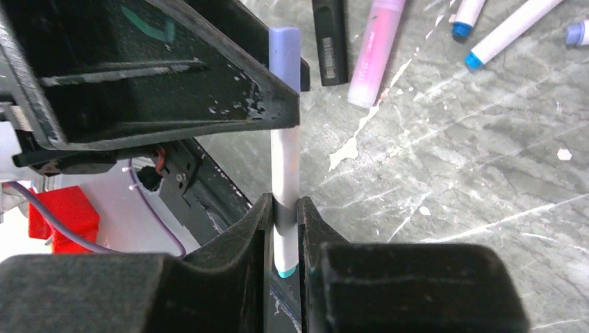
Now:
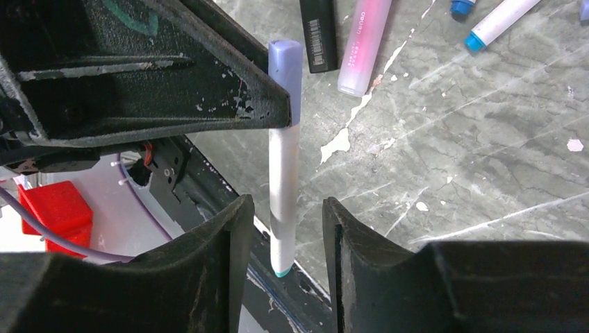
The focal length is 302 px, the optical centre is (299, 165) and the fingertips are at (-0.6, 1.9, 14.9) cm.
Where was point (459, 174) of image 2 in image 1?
[459, 180]
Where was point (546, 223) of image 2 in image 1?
[539, 226]
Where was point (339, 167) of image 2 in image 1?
[347, 174]
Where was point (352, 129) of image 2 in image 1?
[360, 138]
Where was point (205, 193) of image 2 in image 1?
[215, 199]
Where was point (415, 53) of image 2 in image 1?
[420, 69]
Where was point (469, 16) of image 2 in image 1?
[469, 38]
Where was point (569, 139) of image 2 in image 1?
[559, 148]
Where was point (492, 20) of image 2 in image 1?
[489, 42]
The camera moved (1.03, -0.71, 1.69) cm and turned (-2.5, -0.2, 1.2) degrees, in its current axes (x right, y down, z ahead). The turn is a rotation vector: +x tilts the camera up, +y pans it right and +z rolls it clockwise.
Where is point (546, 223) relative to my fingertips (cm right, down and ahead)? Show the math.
Same point in image 1: (539, 226)
Lens distortion: small
Without the rotation = (539, 226) rotated by (2.5, 0.2, -1.2) degrees = (540, 208)
Disparity in y = 208 − 223 = -15 px
Pixels from centre = 208 − 165 = 43 px
Depth = (focal length × move down − pixels from centre × move ahead) / disparity = (302 × (-0.71) − 43 × 1.69) / (-15) = (-214.42 − 72.67) / (-15) = -287.09 / (-15) = 19.1 cm
Right of the camera ≈ 15.8 cm
Down from the camera ≈ 3.7 cm
Offset = (right, down, depth) − fingertips = (15.8, 3.7, 19.1) − (-0.6, 1.9, 14.9) = (16.4, 1.8, 4.2) cm
Would closing now pinch that exact spot? no
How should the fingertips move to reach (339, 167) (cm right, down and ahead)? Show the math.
Same point in image 1: (347, 174)
Lens distortion: small
Without the rotation = (347, 174) rotated by (2.5, 0.2, -1.2) degrees = (348, 160)
Disparity in x = 348 − 339 = 9 px, too small to triangulate
Estimated depth ≈ 25.7 cm
Right of the camera = (x − centre x) × depth / focal length = (339 − 299) × 25.7 / 302 = 3.4 cm
Down from the camera = (y − centre y) × depth / focal length = (167 − 165) × 25.7 / 302 = 0.2 cm
Offset = (right, down, depth) − fingertips = (3.4, 0.2, 25.7) − (-0.6, 1.9, 14.9) = (4.0, -1.7, 10.8) cm
Would closing now pinch that exact spot? no
